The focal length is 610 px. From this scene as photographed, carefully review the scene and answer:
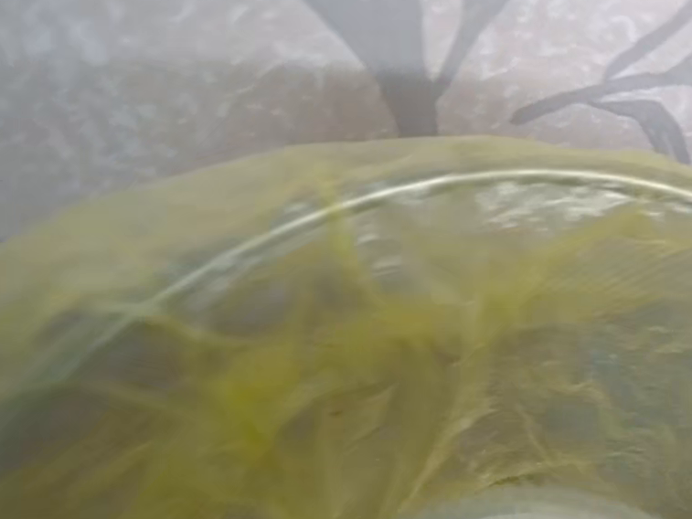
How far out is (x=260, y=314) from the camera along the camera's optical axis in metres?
0.16

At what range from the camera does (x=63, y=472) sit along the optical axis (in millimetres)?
139

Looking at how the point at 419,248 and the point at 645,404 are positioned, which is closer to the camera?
the point at 419,248

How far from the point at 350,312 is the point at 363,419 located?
0.06 metres

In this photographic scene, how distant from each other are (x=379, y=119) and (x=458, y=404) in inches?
8.52

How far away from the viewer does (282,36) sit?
1.166ft

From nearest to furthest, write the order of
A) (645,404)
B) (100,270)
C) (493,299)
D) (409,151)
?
(100,270)
(409,151)
(493,299)
(645,404)

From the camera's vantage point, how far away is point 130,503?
0.512ft

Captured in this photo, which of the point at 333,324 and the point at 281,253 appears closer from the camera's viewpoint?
the point at 281,253

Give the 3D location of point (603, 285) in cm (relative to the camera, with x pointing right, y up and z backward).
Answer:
(7.8, -0.8, -17.5)

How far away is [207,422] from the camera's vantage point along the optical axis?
16.5 centimetres

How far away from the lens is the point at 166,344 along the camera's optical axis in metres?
0.14

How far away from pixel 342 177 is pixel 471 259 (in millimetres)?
39

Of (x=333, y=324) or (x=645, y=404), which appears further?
(x=645, y=404)

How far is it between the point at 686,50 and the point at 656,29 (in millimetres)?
28

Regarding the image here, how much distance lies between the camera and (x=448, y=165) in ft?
0.51

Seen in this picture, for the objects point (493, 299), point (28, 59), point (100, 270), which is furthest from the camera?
point (28, 59)

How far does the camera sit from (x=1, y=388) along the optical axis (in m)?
0.13

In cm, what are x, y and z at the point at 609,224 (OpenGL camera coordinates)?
(7.1, 0.9, -15.7)

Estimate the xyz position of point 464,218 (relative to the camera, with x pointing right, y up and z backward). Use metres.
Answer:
(0.030, 0.010, -0.157)

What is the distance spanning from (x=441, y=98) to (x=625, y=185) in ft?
0.79

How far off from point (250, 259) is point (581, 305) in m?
0.10

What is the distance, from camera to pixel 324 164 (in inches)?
6.15
